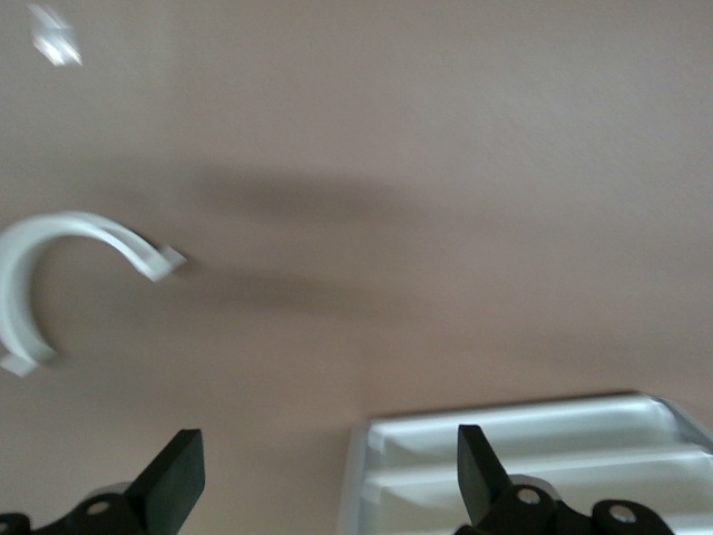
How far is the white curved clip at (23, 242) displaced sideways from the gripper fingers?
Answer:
Left 28.2 centimetres.
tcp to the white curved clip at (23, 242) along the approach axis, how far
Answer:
Around 21.4 centimetres.
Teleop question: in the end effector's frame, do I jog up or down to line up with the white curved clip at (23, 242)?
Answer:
Up.
